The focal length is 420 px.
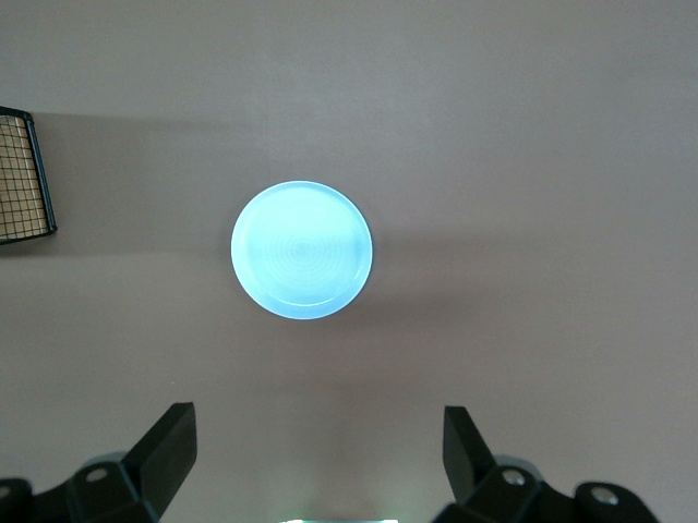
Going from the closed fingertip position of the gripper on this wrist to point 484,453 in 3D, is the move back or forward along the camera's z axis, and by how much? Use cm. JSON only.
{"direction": "back", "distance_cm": 4.7}

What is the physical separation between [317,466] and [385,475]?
0.104 metres

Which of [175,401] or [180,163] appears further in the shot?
[175,401]

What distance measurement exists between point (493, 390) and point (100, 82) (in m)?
0.665

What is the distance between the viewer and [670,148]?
20.84 inches

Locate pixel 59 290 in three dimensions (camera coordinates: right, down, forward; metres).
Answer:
(-0.407, 0.038, 0.582)

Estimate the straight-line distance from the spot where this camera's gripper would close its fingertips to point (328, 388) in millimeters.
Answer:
463

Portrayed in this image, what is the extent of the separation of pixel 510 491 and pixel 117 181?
1.928 ft

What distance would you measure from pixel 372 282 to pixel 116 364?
389 millimetres

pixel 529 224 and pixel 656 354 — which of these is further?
pixel 656 354

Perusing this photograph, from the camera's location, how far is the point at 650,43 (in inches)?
19.79

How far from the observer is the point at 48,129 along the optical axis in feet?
1.749

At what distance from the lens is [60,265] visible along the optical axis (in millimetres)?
574

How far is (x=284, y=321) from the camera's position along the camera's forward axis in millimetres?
589

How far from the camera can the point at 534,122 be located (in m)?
0.525

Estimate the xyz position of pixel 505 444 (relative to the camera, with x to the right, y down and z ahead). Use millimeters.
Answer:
(230, 271, 626)

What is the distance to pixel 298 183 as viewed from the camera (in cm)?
54.3

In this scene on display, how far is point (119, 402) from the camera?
0.619 metres

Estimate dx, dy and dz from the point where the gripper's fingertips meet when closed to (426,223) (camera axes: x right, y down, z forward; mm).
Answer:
(110, -111, 391)

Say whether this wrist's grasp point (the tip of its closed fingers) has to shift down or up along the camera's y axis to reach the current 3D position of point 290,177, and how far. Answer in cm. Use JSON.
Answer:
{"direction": "up", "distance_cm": 17.1}

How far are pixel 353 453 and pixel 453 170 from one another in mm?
436

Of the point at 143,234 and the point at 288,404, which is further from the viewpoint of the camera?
the point at 288,404

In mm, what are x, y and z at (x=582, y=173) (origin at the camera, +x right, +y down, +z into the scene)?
(297, -115, 538)

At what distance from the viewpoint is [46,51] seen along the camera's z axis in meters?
0.513

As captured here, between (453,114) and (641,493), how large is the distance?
63.8 centimetres
